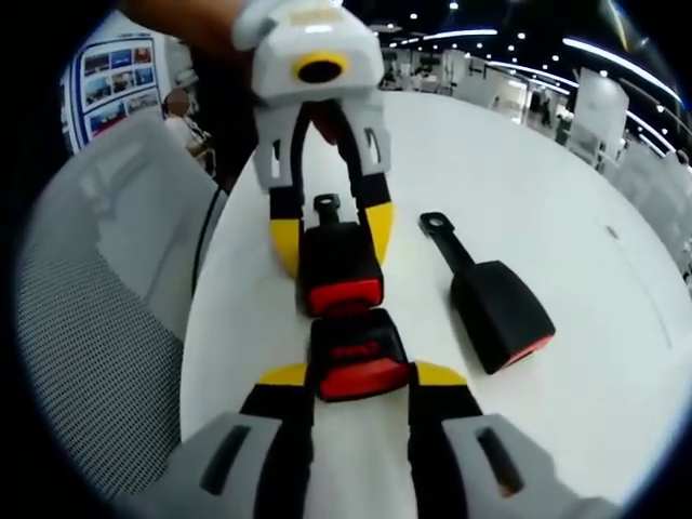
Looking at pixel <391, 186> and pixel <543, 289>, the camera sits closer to pixel <543, 289>.
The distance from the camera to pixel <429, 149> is thirty-six centimetres.
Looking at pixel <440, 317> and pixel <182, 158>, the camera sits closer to pixel <440, 317>.
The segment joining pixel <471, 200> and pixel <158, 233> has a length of thirty-four centimetres.
